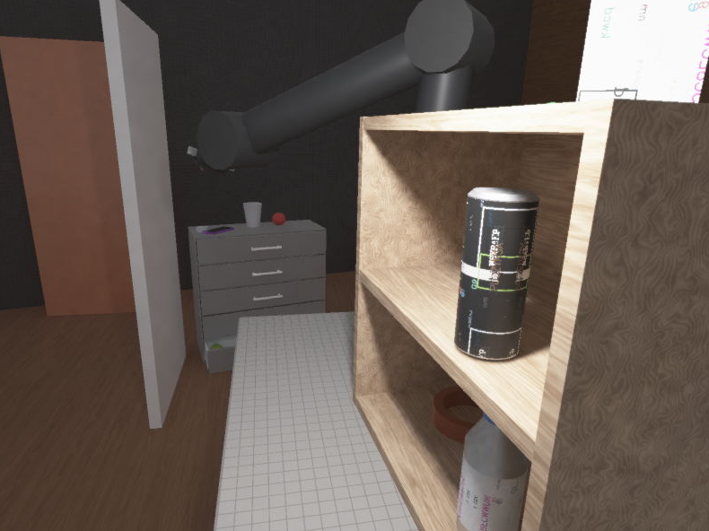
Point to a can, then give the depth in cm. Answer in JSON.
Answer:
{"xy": [494, 272], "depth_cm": 34.5}

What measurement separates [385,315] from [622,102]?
460 mm

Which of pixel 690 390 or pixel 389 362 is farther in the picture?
pixel 389 362

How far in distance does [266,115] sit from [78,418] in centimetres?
152.4

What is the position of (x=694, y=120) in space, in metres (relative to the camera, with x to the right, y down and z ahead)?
(0.164, -0.070, 0.221)

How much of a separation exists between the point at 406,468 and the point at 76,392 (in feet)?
6.085

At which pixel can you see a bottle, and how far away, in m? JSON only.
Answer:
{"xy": [490, 483], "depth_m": 0.399}

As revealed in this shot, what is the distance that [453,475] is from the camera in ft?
1.682

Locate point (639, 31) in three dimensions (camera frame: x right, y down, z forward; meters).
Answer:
(0.196, -0.161, 0.315)

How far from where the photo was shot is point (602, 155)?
8.39 inches

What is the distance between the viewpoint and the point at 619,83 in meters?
0.328

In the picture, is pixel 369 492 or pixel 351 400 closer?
pixel 369 492

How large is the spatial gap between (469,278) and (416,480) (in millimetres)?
270

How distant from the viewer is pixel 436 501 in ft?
1.561

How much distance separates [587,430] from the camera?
0.857 ft

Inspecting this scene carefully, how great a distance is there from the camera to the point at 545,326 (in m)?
0.441

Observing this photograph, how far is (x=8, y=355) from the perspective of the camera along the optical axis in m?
2.186

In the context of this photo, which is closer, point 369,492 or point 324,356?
point 369,492

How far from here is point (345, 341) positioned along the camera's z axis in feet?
2.847
